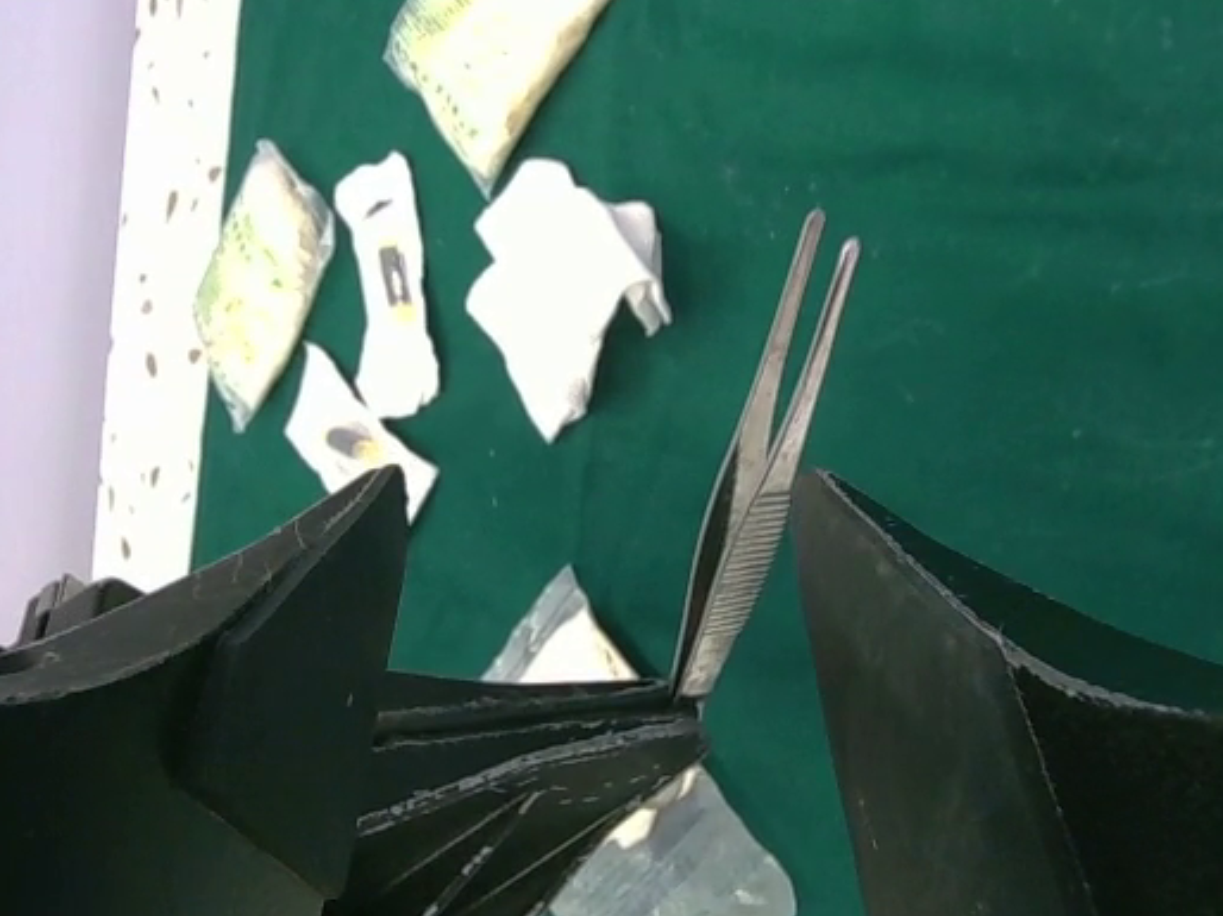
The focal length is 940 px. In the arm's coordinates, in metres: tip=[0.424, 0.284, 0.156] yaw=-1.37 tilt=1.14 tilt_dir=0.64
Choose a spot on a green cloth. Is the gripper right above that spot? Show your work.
Green cloth: pixel (1029, 32)
Spot straight below the gripper: (947, 481)
Gap right in the image ≈ 0.028 m
Gap up in the image ≈ 0.113 m
Image right, in the arm's axes = (cos(yaw), sin(yaw)) = (cos(-1.37), sin(-1.37)) = (0.199, -0.980)
Image up, in the arm's axes = (-sin(yaw), cos(yaw)) = (0.980, 0.199)
Move = gap right × image right + gap up × image up = 0.028 × (0.199, -0.980) + 0.113 × (0.980, 0.199) = (0.116, -0.005) m
Target = tip + move = (0.424, 0.284) + (0.116, -0.005) = (0.540, 0.279) m
Length of the move = √(0.116² + (-0.005)²) = 0.116 m
Lined up (within 0.02 m)? 0.116 ≥ 0.02, so no
